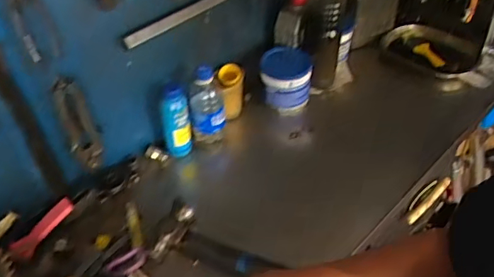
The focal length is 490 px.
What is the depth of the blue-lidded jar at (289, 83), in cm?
101.9
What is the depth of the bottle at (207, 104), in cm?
92.9
